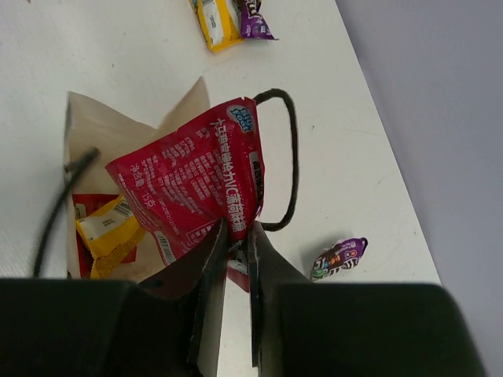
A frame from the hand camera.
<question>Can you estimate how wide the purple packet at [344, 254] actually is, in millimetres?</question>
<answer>Best guess: 38 mm.</answer>
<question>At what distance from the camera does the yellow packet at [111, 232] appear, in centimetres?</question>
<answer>Its depth is about 28.5 cm.</answer>
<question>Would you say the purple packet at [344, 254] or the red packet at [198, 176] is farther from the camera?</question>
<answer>the purple packet</answer>
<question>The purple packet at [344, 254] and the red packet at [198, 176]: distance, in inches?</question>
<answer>It's about 15.5 in.</answer>
